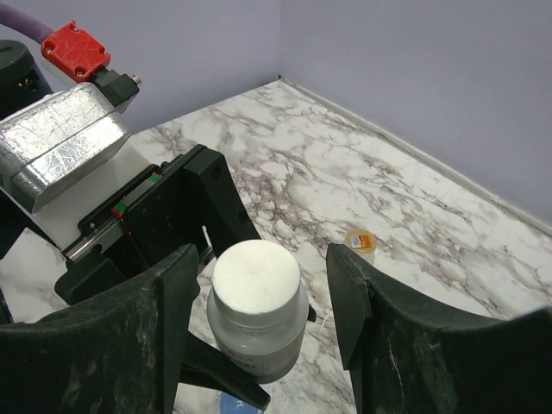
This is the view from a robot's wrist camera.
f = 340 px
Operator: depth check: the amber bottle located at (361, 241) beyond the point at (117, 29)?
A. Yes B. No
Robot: B.
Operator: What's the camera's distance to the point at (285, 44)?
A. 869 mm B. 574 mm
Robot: A.
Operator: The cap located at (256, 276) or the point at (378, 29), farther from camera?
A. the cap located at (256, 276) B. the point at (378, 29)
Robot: B.
